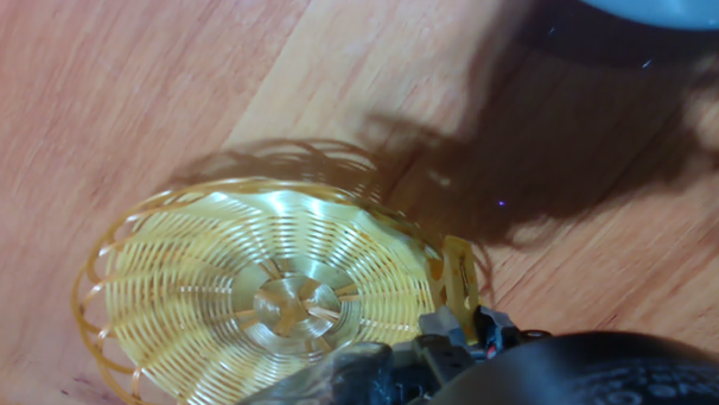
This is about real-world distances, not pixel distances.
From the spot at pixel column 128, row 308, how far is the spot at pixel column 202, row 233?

6.3 cm

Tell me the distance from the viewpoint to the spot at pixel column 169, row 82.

26.3 cm

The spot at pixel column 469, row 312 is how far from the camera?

17.4 cm

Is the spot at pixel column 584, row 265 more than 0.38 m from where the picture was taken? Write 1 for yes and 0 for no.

0

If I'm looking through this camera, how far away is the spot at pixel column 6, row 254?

33.0 cm

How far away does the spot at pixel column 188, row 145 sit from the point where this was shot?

27.9 cm

